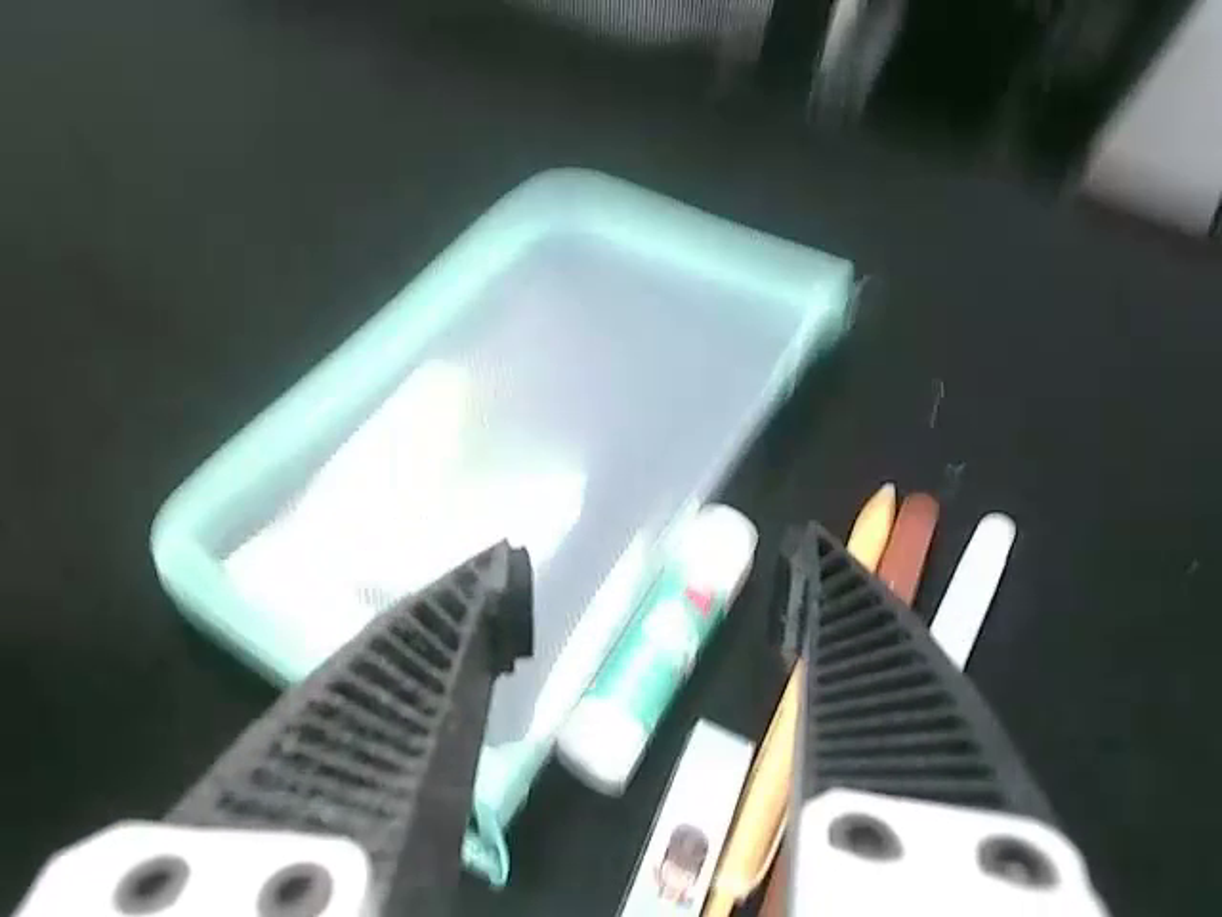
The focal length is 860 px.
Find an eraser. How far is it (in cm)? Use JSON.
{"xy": [680, 845], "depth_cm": 21.6}
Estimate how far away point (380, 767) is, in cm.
8.8
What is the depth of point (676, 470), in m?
0.289
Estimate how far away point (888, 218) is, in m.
0.380
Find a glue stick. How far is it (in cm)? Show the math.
Position in the image: (652, 648)
Edges: (581, 779), (735, 513)
Size in pixels = sqrt((735 - 581)^2 + (779 - 513)^2) = 307 px
Actual size ≈ 9.5 cm
Depth = focal length * actual size / size in pixels = 860 * 9.5 / 307 = 26.6 cm
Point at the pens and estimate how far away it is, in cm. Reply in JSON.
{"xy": [917, 532], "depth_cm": 27.5}
